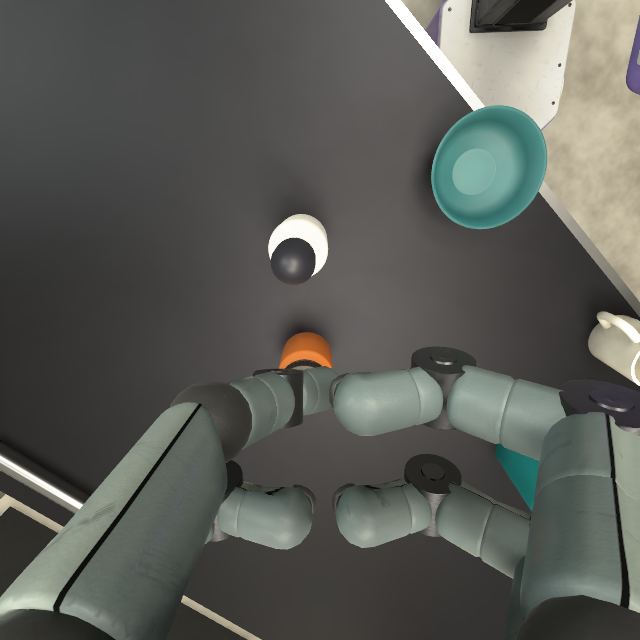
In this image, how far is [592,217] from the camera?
4.233ft

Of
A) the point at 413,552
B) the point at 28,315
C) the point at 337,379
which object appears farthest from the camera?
the point at 413,552

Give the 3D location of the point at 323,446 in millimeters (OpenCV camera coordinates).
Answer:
(6, 213, 603)

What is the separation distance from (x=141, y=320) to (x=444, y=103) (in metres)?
0.496

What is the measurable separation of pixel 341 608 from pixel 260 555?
0.727ft

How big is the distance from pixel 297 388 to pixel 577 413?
0.070m

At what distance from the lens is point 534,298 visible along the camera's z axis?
51.2 cm

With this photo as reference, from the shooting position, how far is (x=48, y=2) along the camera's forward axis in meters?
0.397

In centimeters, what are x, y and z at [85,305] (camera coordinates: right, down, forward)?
(-33.9, -2.1, 51.8)

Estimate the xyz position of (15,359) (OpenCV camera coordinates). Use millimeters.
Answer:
(-466, 60, 549)

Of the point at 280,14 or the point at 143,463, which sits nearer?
the point at 143,463

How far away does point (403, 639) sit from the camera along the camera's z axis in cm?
77.9

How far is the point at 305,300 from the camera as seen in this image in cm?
51.4

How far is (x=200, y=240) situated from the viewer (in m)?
0.486

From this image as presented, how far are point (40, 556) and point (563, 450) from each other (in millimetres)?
78

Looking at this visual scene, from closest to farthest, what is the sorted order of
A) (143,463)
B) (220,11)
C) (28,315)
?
1. (143,463)
2. (220,11)
3. (28,315)

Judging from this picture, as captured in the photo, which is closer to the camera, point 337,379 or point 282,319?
point 337,379

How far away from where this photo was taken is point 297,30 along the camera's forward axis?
15.93 inches

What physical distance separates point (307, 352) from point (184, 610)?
1.965 metres

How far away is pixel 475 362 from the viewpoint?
90mm

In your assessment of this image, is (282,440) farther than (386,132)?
Yes

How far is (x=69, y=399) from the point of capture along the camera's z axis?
573 mm

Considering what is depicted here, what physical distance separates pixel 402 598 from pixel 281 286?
694 mm
